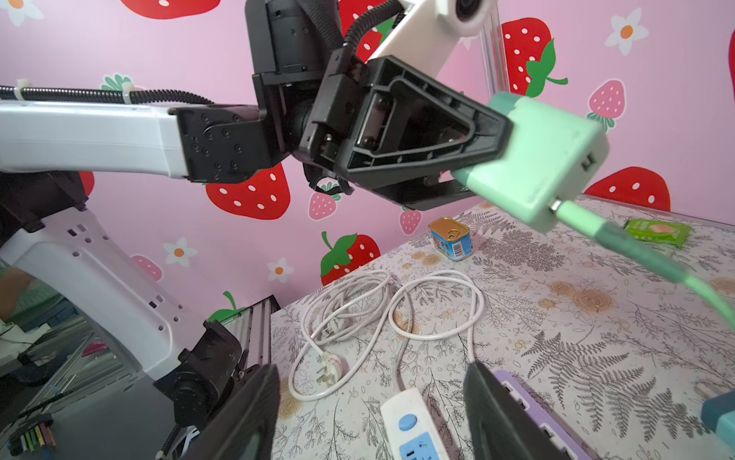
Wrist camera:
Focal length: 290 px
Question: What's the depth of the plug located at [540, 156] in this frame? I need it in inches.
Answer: 4.1

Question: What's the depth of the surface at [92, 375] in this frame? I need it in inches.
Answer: 27.7

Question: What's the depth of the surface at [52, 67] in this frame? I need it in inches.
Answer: 19.3

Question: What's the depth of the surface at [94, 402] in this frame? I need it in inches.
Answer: 24.1

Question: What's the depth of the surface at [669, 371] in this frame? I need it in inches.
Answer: 11.7

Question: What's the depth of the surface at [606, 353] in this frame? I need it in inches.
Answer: 13.2

